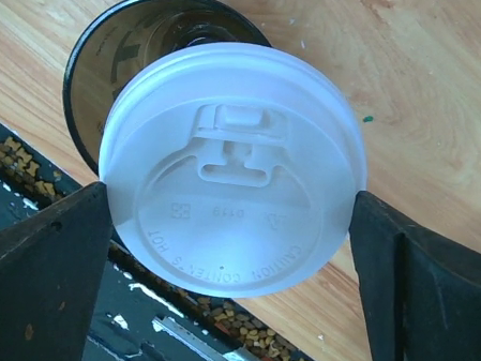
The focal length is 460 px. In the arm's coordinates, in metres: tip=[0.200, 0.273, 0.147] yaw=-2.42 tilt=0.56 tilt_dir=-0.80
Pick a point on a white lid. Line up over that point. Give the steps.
White lid: pixel (231, 154)
Where the gripper would land: (229, 194)
Offset right in the picture ≈ 0.002 m
Offset up in the picture ≈ 0.017 m
Picture right, in the arm's axes = (cos(yaw), sin(yaw)) = (cos(-2.42), sin(-2.42)) = (-0.751, -0.661)
Picture up, in the arm's axes = (-sin(yaw), cos(yaw)) = (0.661, -0.751)
Move = offset right × picture right + offset up × picture up = 0.002 × (-0.751, -0.661) + 0.017 × (0.661, -0.751) = (0.010, -0.014) m
Goal = tip + move = (0.200, 0.273) + (0.010, -0.014) = (0.210, 0.259) m
Length of the move = √(0.010² + (-0.014)²) = 0.017 m
Lined up already (within 0.02 m)? 0.017 < 0.02, so yes
